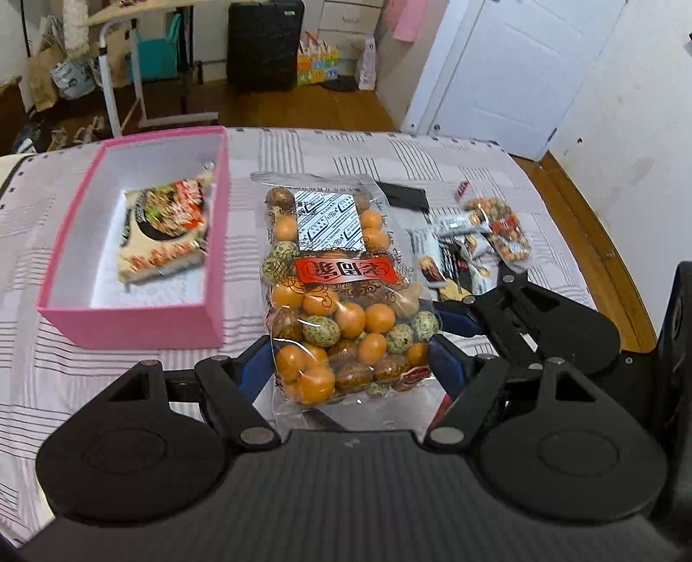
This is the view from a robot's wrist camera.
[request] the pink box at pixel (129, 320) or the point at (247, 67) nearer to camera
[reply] pink box at pixel (129, 320)
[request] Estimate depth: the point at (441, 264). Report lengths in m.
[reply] 0.45
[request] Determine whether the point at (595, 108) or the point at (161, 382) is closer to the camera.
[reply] point at (161, 382)
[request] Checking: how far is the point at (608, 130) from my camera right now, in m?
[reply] 1.23
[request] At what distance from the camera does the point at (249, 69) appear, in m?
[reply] 1.37
